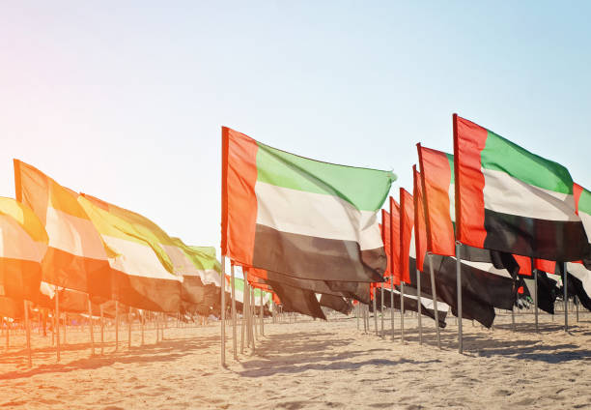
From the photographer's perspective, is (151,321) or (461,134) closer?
(461,134)

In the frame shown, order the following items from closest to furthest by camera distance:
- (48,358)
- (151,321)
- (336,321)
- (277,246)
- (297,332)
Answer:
(277,246), (48,358), (297,332), (336,321), (151,321)

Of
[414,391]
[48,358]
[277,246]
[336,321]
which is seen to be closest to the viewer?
[414,391]

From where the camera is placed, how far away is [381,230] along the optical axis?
22922mm

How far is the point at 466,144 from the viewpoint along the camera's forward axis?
46.3 ft

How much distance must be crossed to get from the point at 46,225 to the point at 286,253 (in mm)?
5947

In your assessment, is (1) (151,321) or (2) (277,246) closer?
(2) (277,246)

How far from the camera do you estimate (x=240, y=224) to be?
1266cm

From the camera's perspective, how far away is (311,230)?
516 inches

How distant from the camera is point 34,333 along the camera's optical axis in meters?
56.7

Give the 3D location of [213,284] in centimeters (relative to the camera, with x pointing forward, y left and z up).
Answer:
(3753, 494, -482)

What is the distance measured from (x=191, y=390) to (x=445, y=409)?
166 inches

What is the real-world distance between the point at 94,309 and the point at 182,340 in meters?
5.79

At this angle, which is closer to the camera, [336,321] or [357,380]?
[357,380]

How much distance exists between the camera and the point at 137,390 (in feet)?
32.8

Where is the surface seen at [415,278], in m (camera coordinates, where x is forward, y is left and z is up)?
(19.88, -3.85, -2.37)

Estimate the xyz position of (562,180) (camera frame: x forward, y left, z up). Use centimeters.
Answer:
(1460, -628, 58)

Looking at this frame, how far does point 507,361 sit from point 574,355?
5.72 ft

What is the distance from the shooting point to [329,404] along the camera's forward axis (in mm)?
7891

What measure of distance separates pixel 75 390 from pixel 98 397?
1191mm

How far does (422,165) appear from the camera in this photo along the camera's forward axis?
50.4 ft

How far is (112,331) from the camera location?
5028 centimetres

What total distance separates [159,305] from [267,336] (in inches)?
503
